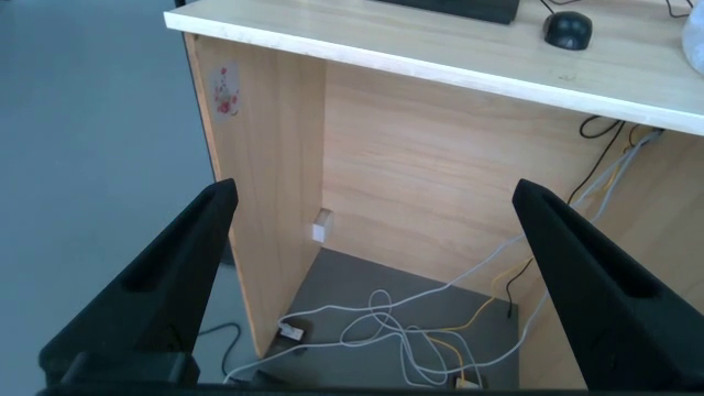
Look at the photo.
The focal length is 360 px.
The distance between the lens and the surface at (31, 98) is 1.87 metres.
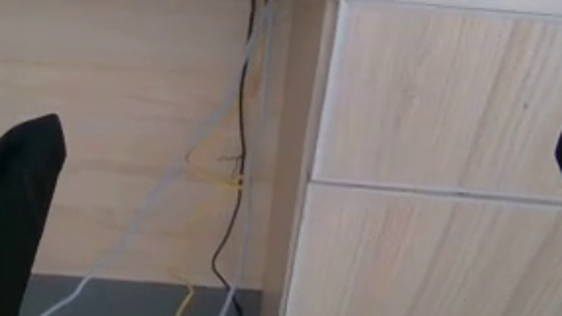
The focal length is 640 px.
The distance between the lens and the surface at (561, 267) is 0.47 metres.
